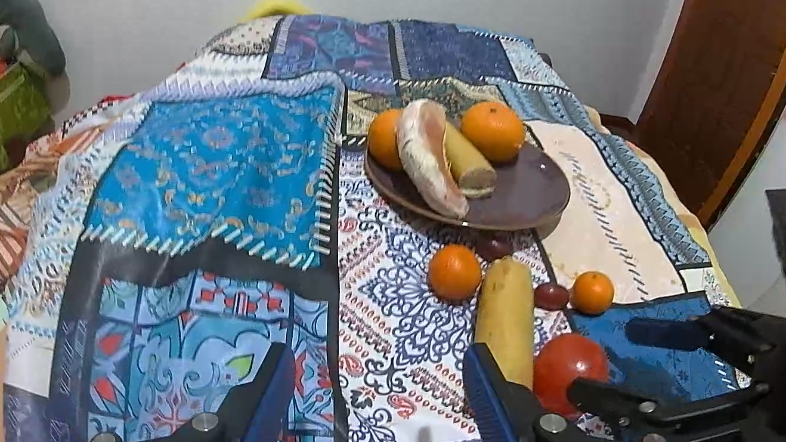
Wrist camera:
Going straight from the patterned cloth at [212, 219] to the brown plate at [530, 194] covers 27.7 cm.
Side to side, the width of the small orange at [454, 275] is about 3.6 cm.
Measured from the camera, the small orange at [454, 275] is 23.6 cm away.
